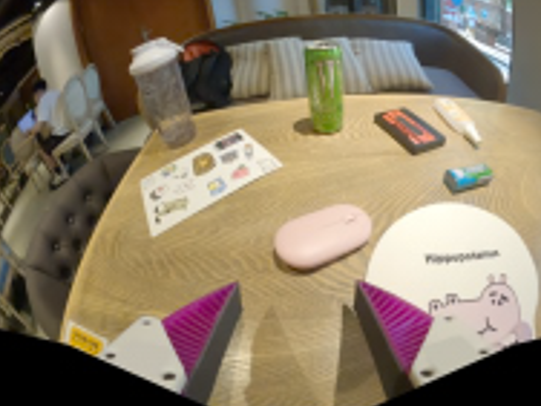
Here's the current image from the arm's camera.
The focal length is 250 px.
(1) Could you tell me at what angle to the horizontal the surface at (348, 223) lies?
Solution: ~5°.
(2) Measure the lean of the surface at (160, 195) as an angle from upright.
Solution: ~89°.
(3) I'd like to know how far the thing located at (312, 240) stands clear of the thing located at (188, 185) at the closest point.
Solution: ~4.5 in.
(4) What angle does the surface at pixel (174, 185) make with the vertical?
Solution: ~90°.
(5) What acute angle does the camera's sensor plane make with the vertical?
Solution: ~46°.
